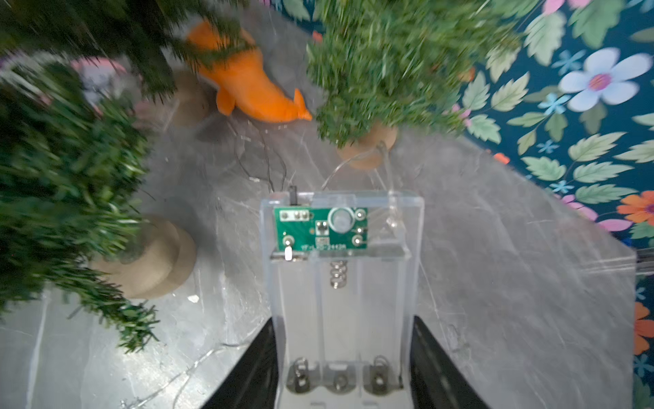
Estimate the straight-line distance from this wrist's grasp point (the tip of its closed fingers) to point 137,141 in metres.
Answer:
0.172

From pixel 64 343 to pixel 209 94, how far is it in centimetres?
37.2

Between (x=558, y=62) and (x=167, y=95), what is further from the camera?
(x=558, y=62)

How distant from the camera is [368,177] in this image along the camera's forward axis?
0.428m

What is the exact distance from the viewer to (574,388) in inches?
13.68

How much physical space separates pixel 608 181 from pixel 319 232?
60.4 centimetres

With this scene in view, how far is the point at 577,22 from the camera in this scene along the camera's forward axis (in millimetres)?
313

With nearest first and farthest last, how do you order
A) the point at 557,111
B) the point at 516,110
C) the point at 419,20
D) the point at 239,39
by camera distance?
the point at 419,20 → the point at 239,39 → the point at 557,111 → the point at 516,110

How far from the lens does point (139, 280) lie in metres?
0.264

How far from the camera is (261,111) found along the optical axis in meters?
0.396

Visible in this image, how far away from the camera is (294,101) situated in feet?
1.445

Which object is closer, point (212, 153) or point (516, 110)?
point (212, 153)

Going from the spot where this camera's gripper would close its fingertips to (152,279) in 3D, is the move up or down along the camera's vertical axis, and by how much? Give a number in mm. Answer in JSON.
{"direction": "down", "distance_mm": 36}

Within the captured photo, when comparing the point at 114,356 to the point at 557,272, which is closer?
the point at 114,356

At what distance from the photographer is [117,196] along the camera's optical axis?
0.155 metres

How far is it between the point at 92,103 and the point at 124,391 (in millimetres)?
307

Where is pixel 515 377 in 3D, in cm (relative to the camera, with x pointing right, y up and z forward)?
(26.3, -24.7, 34.0)

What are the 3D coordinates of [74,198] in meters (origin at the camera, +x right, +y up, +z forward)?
(-0.159, 0.001, 0.138)

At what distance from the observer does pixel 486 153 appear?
1.641 ft

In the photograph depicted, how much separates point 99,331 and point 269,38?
0.572 metres

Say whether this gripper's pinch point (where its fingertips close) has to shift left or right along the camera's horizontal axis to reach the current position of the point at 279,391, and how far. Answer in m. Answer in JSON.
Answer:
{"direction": "left", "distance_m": 0.021}

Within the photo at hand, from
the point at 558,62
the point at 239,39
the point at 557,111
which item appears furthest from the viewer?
the point at 557,111

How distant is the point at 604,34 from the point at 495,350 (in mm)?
441

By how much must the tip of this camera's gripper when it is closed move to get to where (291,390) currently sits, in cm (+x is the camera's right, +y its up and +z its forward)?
(-1.7, -1.3, -1.4)

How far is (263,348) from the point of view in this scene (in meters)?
0.082

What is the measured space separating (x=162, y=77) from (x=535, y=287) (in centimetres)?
62.4

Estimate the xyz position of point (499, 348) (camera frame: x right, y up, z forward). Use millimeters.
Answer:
(248, -214, 352)
